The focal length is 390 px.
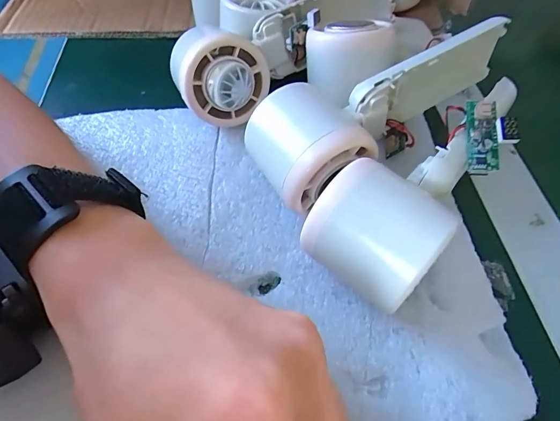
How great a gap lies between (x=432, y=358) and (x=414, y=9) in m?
0.32

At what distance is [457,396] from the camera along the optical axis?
16.9cm

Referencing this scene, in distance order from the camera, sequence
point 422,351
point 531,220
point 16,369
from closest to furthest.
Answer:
point 16,369, point 422,351, point 531,220

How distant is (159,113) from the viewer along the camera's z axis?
0.899 feet

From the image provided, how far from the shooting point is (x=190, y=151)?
252mm

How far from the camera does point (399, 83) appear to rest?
8.75 inches

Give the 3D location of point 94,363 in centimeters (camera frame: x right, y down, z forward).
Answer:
(-5.9, 4.9, 12.4)

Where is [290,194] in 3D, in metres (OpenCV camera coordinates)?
(0.006, -0.008, 0.202)

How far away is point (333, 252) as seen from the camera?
181 millimetres

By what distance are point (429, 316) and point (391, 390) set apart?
4.1 centimetres

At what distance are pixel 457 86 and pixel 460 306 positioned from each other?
0.14m

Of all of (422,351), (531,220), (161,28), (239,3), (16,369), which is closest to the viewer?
(16,369)

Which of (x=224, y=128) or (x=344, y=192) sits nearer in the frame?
(x=344, y=192)

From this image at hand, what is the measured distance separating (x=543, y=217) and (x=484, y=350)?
10.6 centimetres

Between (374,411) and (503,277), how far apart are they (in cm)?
11.0

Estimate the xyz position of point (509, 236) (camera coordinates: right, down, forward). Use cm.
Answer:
(13.4, 1.5, 22.6)

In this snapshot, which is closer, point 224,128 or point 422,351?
point 422,351

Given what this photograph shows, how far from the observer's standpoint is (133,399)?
10.7cm

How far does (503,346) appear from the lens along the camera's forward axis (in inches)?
7.36

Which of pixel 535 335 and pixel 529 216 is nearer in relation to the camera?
pixel 535 335

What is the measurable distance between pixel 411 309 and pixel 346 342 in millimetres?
38

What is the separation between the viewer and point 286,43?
0.833 ft

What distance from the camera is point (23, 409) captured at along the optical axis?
16.5cm
